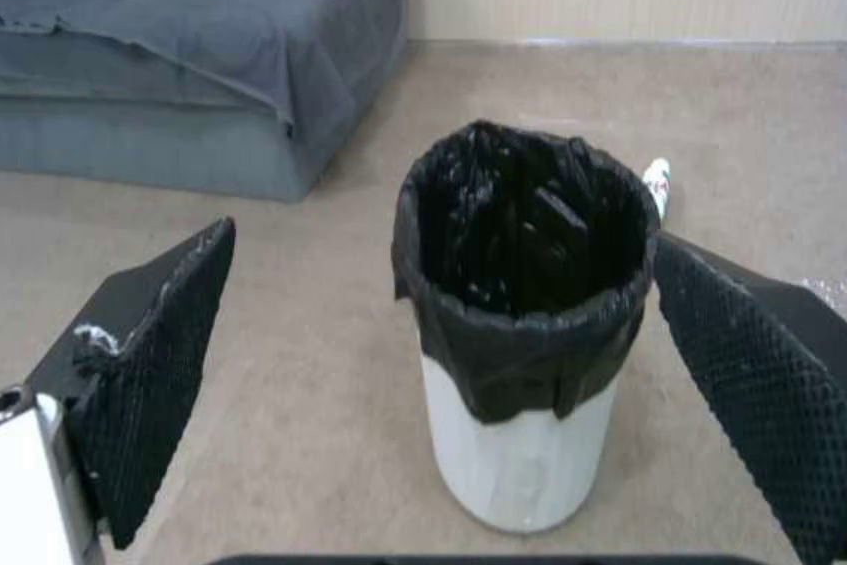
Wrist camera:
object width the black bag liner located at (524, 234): 20.9 cm
